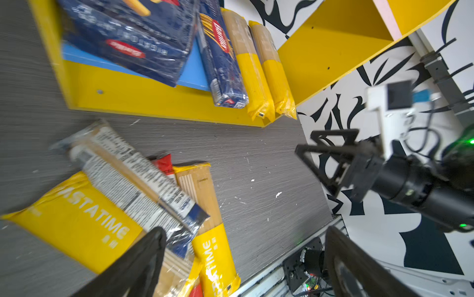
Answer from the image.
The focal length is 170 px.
how far ahead of the gripper tips is the yellow-ended bag @ (277, 81) along its axis
Use cm. -> 38.5
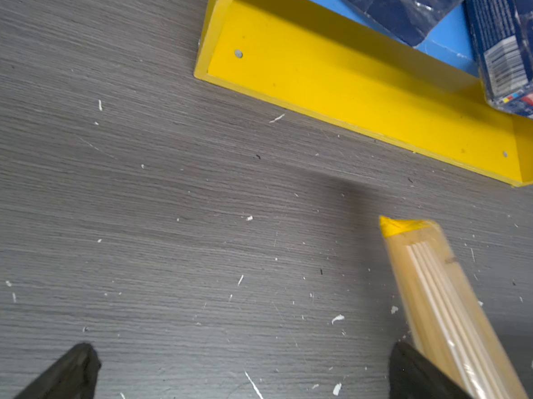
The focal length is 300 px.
how far ahead of the gripper tips is the wide Barilla box @ (530, 64) along its axis
Use cm. -> 16.7
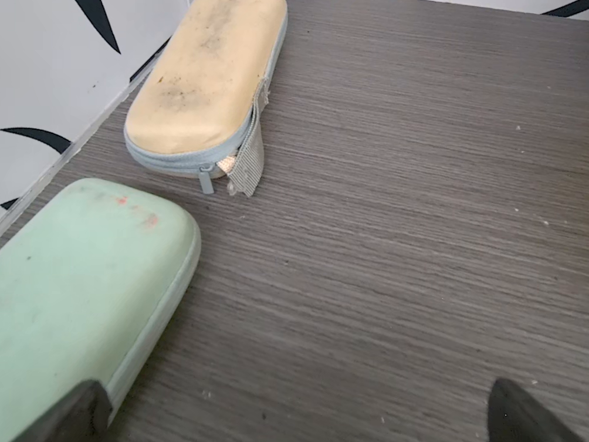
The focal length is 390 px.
how far ahead of the gripper tips is the pale green case @ (60, 316) along its axis
Use cm. -> 4.6
